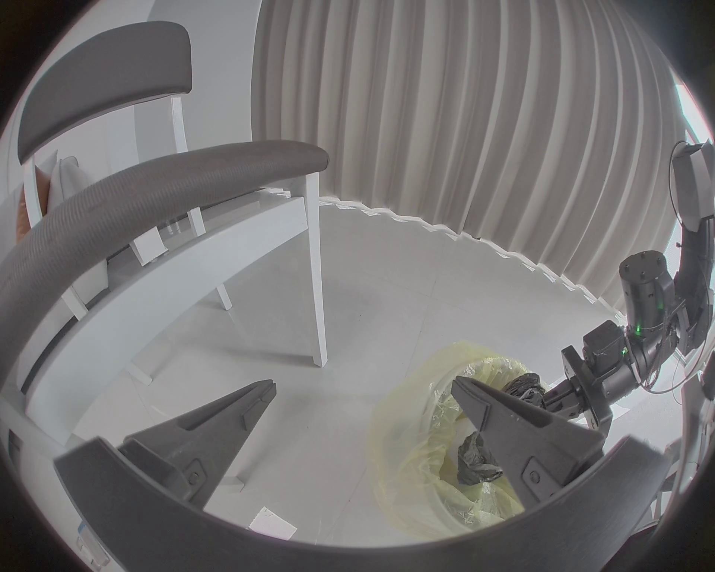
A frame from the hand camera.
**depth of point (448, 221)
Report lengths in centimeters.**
120 cm

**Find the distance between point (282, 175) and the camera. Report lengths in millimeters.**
138 mm

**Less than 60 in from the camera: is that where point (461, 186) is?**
yes

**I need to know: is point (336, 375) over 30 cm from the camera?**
yes

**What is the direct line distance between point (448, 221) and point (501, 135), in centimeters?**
65 cm

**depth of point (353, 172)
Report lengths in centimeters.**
129 cm

